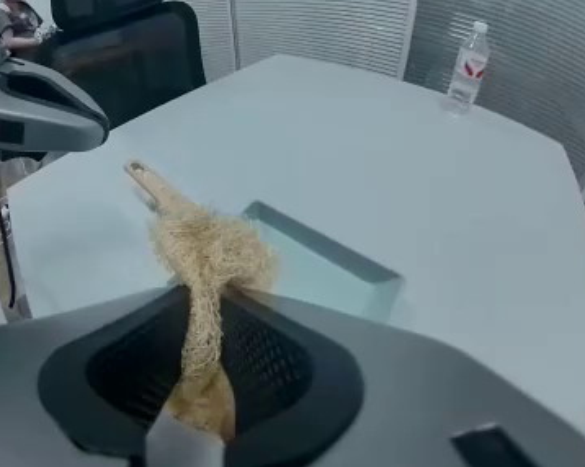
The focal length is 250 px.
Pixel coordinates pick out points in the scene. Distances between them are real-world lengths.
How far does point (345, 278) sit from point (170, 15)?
29.84 inches

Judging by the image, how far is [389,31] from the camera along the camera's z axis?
2.867ft

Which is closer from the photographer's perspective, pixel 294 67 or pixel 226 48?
pixel 294 67

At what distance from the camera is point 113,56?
0.405 metres

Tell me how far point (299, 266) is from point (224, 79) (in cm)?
60.1

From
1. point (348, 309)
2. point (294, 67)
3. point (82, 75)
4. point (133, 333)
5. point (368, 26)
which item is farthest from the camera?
point (368, 26)

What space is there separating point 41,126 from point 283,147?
1.214 feet

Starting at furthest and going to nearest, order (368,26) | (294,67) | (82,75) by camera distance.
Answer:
(368,26) → (294,67) → (82,75)

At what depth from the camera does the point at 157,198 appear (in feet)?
0.866

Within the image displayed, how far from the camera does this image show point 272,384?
0.262 ft

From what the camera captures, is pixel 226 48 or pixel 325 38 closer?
pixel 325 38

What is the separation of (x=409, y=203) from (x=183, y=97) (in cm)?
56.0

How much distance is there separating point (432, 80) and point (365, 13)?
412mm

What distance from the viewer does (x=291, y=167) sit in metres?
0.391

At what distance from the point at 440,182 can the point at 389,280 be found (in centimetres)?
21.9

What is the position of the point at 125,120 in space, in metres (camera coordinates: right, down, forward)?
(-0.459, -0.309, 0.533)

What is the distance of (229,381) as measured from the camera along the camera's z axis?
107mm

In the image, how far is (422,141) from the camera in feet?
1.491

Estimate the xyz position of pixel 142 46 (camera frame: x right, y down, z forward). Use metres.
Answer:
(-0.371, -0.492, 0.449)

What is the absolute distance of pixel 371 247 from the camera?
1.027 ft

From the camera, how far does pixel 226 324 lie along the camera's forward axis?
10.5 cm

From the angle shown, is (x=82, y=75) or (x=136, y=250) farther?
(x=82, y=75)

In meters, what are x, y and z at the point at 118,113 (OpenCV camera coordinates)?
(-0.466, -0.320, 0.508)
